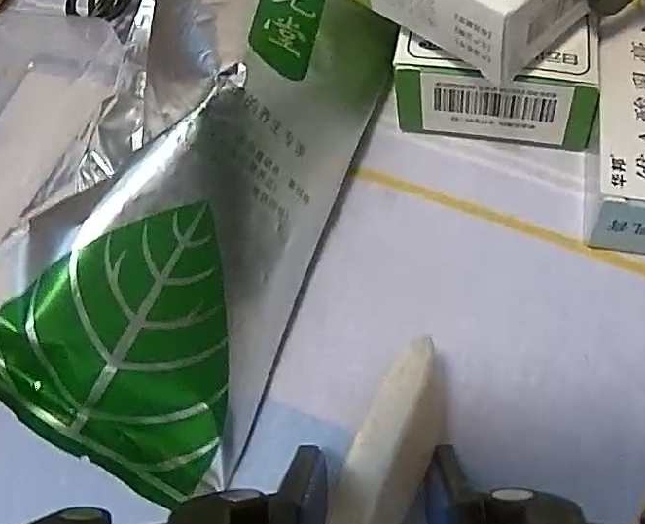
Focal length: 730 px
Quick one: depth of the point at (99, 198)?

Approximately 0.160 m.

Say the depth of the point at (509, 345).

Approximately 0.180 m.

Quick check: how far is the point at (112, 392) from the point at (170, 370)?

Approximately 0.014 m.

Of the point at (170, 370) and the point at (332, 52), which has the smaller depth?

The point at (170, 370).

